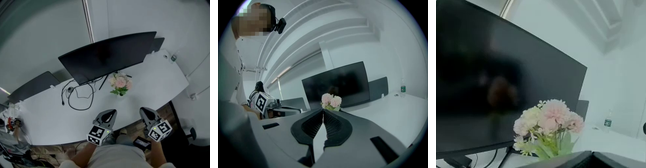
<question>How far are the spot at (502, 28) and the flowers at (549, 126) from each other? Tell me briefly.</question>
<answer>Around 10.2 inches, point to point.</answer>
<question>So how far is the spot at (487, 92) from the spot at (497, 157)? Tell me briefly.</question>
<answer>About 11.4 inches apart.</answer>
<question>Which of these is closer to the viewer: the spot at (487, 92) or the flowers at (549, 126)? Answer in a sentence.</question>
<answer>Pretty sure it's the flowers at (549, 126).</answer>
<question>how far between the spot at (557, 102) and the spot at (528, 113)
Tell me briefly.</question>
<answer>Roughly 2.6 inches.</answer>
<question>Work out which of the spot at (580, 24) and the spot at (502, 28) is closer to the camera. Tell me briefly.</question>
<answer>The spot at (502, 28).</answer>
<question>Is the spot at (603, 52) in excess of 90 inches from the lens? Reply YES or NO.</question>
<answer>NO</answer>
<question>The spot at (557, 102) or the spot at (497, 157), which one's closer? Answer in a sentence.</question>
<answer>That's the spot at (557, 102).</answer>
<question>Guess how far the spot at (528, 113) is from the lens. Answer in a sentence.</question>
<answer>The depth is 9.6 inches.</answer>
